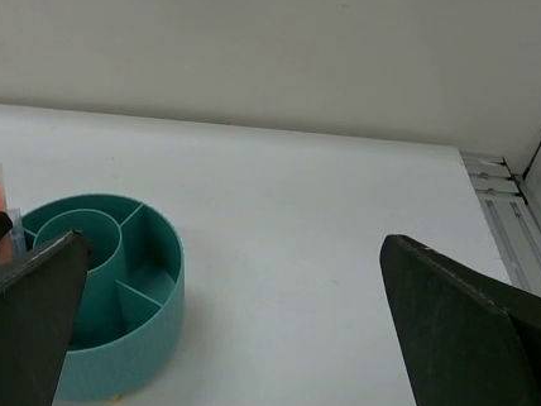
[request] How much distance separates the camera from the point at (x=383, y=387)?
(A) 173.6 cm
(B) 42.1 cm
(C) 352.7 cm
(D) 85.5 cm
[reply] (B) 42.1 cm
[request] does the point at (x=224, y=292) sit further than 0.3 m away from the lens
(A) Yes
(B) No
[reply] (A) Yes
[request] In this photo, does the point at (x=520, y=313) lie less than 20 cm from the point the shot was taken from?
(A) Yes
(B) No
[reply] (A) Yes
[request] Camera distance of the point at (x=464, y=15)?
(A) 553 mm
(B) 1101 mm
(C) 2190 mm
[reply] (A) 553 mm
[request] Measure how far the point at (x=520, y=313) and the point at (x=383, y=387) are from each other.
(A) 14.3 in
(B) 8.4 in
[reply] (A) 14.3 in
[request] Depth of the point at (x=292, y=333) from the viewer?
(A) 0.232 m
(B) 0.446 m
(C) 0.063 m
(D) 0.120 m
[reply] (B) 0.446 m
